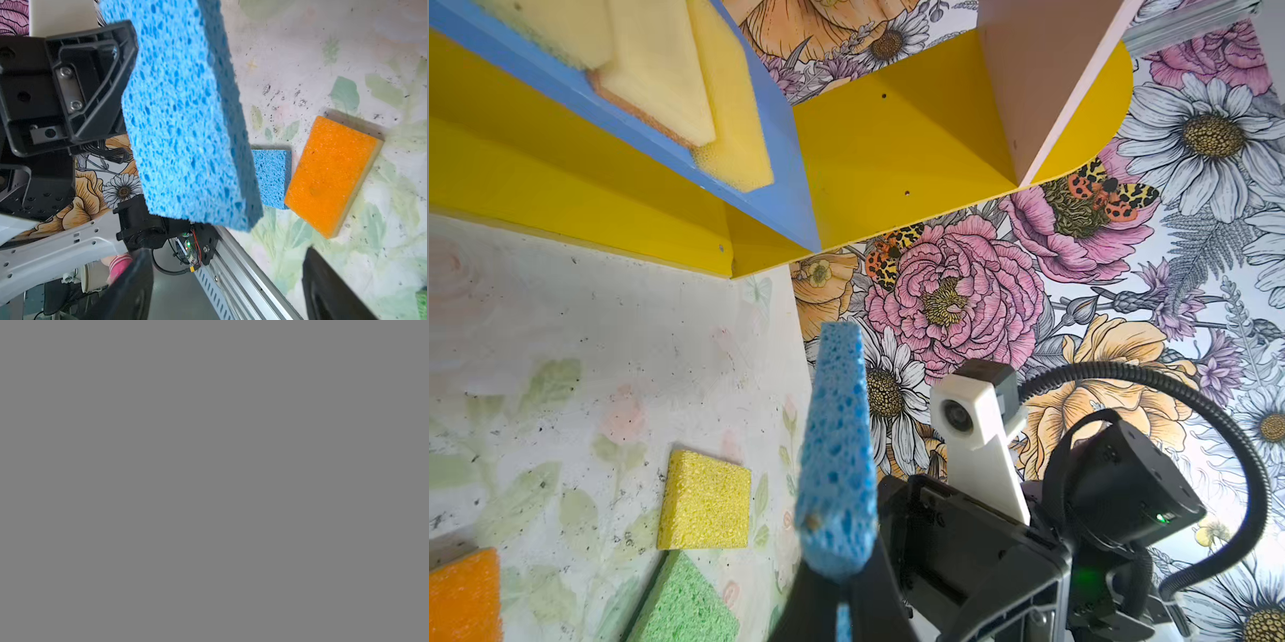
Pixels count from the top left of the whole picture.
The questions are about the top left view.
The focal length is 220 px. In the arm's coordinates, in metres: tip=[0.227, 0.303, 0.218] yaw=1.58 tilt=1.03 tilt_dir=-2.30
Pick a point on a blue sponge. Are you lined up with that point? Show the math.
Blue sponge: pixel (181, 90)
Spot straight below the gripper: (382, 207)
Error right in the image ≈ -0.007 m
Error up in the image ≈ 0.068 m
Image right, in the arm's axes = (cos(yaw), sin(yaw)) = (cos(1.58), sin(1.58)) = (-0.009, 1.000)
Image up, in the arm's axes = (-sin(yaw), cos(yaw)) = (-1.000, -0.009)
Move = error right * image right + error up * image up = -0.007 * (-0.009, 1.000) + 0.068 * (-1.000, -0.009) = (-0.068, -0.008) m
New position = tip + move = (0.227, 0.303) + (-0.068, -0.008) = (0.159, 0.295) m
Distance to move = sqrt((-0.068)^2 + (-0.008)^2) = 0.068 m
Lined up (within 0.02 m)? 0.068 >= 0.02, so no
